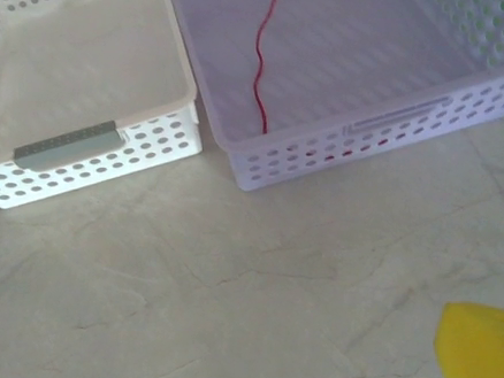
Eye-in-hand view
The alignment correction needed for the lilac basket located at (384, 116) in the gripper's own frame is 123 millimeters to the right and 38 millimeters down.
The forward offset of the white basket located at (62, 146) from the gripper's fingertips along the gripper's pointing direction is 232 millimeters.
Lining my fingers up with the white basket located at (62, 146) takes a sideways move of 104 millimeters to the left.
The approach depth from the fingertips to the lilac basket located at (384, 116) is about 222 millimeters.
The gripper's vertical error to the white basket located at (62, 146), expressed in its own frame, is 65 millimeters down.
